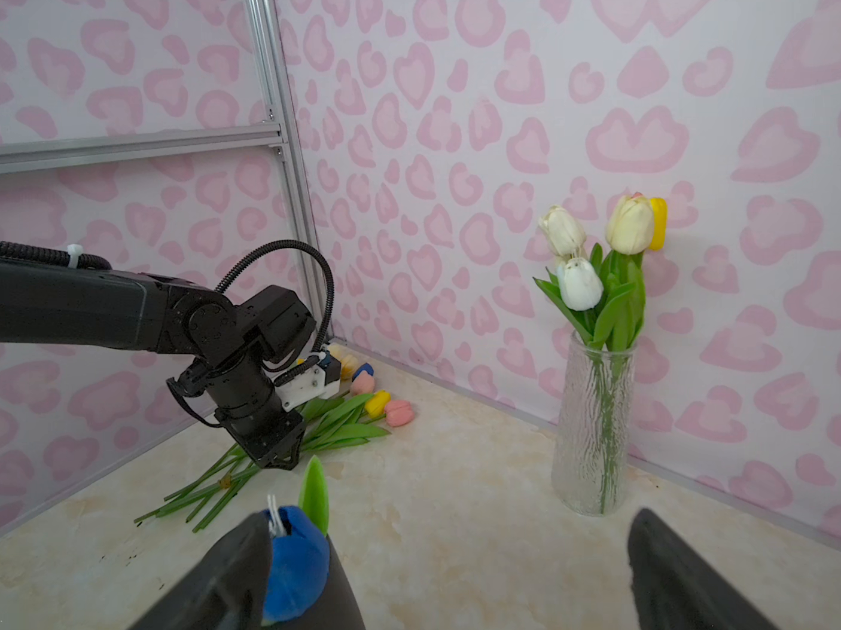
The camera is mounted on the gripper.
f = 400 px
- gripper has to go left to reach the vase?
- No
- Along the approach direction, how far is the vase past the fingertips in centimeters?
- 26.2 cm
